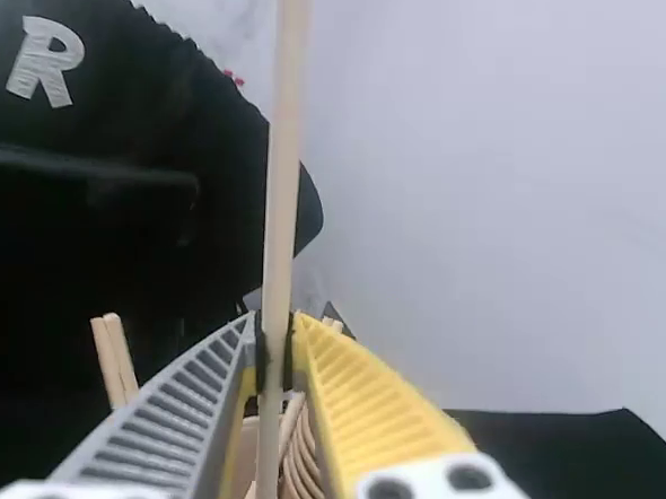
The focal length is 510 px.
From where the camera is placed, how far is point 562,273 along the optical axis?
1.924ft

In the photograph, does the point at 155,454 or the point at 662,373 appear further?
the point at 662,373

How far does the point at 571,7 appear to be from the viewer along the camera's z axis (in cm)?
59.1

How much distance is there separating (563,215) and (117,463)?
592 mm

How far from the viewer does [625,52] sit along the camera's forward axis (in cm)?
53.8

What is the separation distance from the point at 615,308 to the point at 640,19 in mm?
296

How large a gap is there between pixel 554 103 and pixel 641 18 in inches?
4.58

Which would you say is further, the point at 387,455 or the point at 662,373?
the point at 662,373

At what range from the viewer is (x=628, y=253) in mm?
528

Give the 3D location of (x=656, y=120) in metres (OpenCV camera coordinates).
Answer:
(0.318, -0.127, 0.511)

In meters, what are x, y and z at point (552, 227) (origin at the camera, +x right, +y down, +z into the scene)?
(0.253, -0.026, 0.600)

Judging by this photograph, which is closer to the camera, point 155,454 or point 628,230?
point 155,454

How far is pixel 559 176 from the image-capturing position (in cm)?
59.6

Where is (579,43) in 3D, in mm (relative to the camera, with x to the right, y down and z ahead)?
(277, -232, 582)

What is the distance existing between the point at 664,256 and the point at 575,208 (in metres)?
0.106

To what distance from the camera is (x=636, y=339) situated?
1.705ft

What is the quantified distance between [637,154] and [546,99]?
0.131 metres

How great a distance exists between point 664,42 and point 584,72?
8.3cm

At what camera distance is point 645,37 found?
0.522m

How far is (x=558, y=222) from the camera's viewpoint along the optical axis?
595 millimetres

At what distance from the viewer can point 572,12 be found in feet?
1.937
